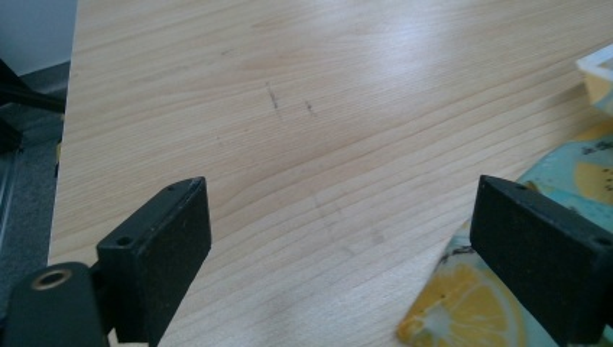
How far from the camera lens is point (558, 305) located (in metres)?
0.067

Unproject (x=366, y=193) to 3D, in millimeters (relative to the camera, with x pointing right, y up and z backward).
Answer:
(33, -11, -169)

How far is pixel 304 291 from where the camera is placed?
0.471 feet

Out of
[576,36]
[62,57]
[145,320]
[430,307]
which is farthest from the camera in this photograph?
[62,57]

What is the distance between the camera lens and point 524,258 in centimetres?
7.6

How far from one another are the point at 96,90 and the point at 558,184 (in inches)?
12.28

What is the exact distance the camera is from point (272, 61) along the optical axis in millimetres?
243

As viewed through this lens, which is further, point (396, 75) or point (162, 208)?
point (396, 75)

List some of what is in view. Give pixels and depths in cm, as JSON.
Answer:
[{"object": "lemon fabric", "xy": [463, 310], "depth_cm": 11.5}]

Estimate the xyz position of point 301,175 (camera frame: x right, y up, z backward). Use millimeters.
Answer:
(-2, -2, -180)

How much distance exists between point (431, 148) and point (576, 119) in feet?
0.287

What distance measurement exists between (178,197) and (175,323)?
88mm

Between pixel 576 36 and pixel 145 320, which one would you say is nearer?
pixel 145 320

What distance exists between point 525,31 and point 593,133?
107 millimetres

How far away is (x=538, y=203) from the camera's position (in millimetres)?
76

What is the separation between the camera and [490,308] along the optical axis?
0.114 m

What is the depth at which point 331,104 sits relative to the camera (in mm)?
209

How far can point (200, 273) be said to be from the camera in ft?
0.502
